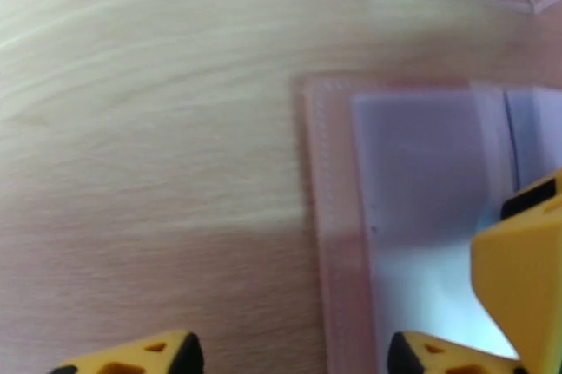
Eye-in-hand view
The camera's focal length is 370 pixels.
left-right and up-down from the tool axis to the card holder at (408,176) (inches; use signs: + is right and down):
[1.4, -1.2]
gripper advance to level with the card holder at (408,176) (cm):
4.2
